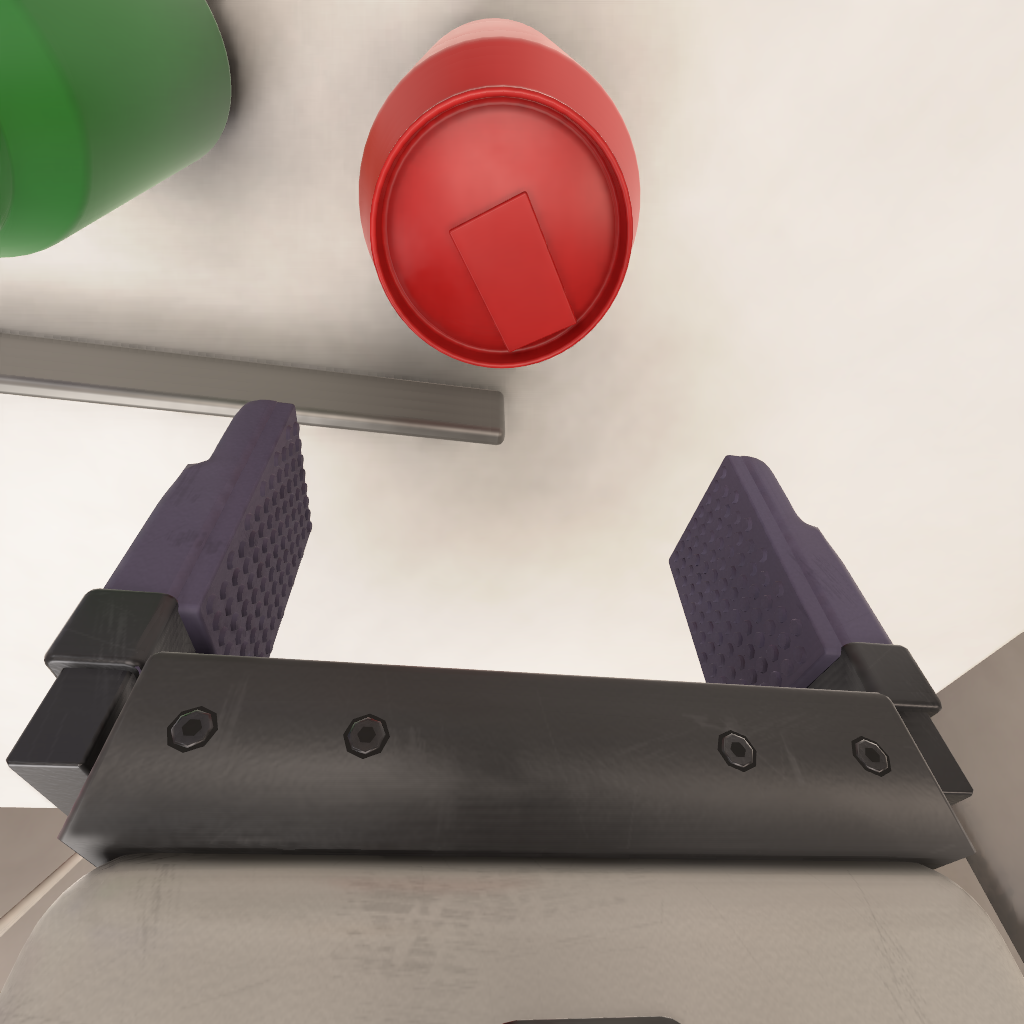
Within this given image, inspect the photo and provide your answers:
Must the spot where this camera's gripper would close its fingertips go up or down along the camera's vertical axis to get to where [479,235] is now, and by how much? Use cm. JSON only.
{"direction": "up", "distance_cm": 4.1}

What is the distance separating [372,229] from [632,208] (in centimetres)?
4.4

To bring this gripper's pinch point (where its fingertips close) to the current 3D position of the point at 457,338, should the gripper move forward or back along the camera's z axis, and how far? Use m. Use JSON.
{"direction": "back", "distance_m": 0.028}

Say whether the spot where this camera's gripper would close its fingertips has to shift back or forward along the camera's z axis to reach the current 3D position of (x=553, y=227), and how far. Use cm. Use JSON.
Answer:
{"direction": "back", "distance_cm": 4.1}

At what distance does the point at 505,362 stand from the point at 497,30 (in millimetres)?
57

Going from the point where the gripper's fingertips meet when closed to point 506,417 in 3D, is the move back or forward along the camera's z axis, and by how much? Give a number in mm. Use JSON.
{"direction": "forward", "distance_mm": 100}

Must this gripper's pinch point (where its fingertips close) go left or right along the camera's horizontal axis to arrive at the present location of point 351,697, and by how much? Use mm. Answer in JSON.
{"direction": "left", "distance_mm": 17}

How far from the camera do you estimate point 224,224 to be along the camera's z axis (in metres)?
0.176

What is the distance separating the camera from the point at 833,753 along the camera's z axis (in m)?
0.067

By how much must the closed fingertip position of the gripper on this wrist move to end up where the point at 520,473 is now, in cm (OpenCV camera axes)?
(0.5, -1.3, 12.2)

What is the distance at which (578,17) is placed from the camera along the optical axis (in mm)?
145

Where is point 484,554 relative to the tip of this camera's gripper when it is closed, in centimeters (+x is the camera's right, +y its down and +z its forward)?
(-1.4, 2.7, 16.0)

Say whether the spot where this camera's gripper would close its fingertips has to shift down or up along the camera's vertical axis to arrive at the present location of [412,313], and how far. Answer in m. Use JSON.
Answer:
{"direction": "up", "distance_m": 0.032}

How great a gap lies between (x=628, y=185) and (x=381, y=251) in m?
0.042

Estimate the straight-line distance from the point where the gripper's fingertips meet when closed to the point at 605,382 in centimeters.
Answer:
10.9

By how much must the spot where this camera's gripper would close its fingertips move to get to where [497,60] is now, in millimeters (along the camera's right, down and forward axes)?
(-1, -62, -51)

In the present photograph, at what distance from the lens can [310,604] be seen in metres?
0.317

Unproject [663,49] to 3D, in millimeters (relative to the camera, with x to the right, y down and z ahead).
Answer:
(42, -127, 150)

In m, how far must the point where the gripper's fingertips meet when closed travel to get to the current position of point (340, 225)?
0.114

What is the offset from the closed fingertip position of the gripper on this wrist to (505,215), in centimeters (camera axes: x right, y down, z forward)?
(0.0, -4.3, -4.3)
